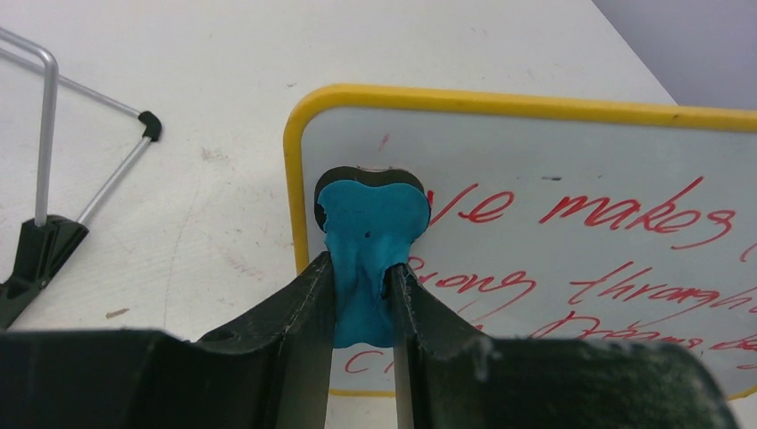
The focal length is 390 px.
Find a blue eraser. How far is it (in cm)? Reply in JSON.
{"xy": [368, 220], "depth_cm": 13.3}
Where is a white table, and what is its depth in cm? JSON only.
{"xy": [222, 89], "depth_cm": 33.0}
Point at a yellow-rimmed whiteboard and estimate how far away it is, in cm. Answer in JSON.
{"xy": [580, 162], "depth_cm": 13.4}
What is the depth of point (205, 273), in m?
0.26
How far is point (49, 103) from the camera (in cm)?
18.0
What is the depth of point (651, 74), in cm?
56.3
